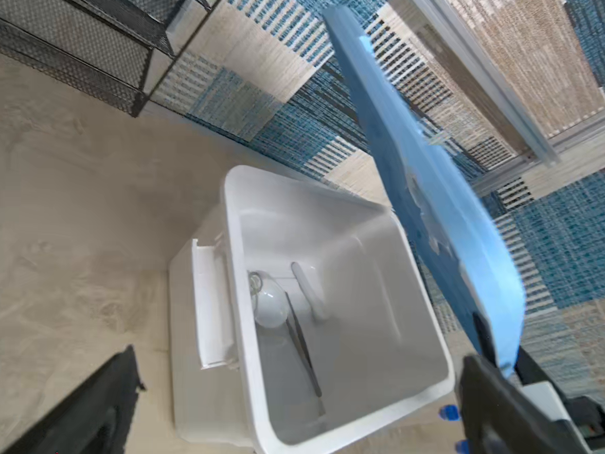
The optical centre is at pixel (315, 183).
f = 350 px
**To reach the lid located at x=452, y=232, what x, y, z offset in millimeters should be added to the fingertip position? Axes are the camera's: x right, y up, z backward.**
(66, 29, -51)

